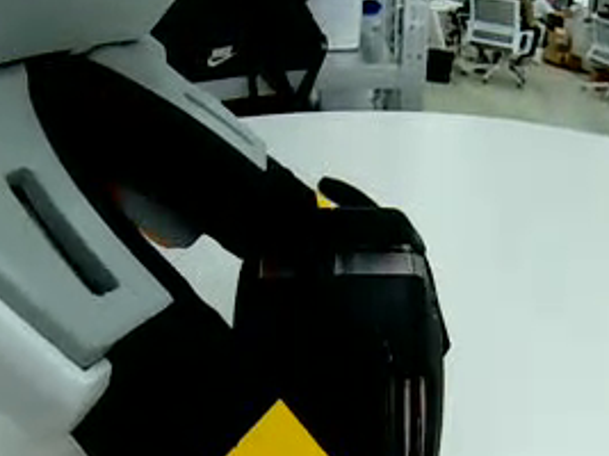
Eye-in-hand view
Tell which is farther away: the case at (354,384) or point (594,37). Point (594,37)
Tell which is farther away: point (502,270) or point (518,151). Point (518,151)
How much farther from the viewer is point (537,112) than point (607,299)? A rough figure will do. 2.89 m
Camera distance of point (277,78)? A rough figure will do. 0.97 m
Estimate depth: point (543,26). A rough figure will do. 4.32 m
